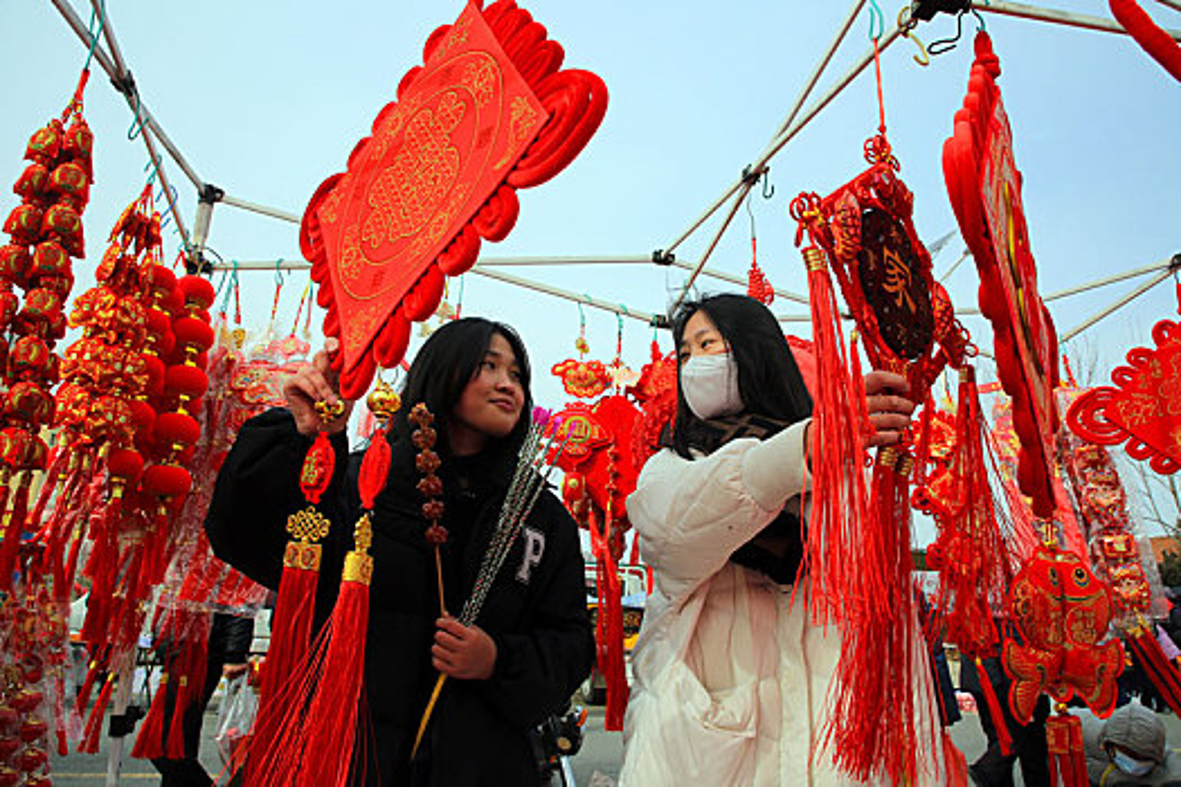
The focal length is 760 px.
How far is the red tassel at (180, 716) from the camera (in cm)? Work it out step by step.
Edge pixels: (178, 677), (178, 759)
Physical size ~ 28.0 cm
Size in pixels = 759 - 677 = 82 px
Depth = focal length * physical size / size in pixels = 760 * 28.0 / 82 = 259.5 cm
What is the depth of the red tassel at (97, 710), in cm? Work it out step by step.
Edge pixels: (105, 680), (87, 753)
Physical size ~ 25.4 cm
Size in pixels = sqrt((105 - 87)**2 + (753 - 680)**2) = 75 px
Depth = focal length * physical size / size in pixels = 760 * 25.4 / 75 = 257.4 cm
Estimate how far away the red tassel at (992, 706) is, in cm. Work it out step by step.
Edge pixels: (979, 658), (1009, 755)
Physical size ~ 32.5 cm
Size in pixels = sqrt((1009 - 979)**2 + (755 - 658)**2) = 102 px
Depth = focal length * physical size / size in pixels = 760 * 32.5 / 102 = 242.2 cm
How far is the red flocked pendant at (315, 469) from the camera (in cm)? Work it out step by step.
Edge pixels: (326, 433), (307, 503)
Physical size ~ 11.5 cm
Size in pixels = sqrt((326 - 307)**2 + (503 - 433)**2) = 73 px
Depth = focal length * physical size / size in pixels = 760 * 11.5 / 73 = 119.7 cm
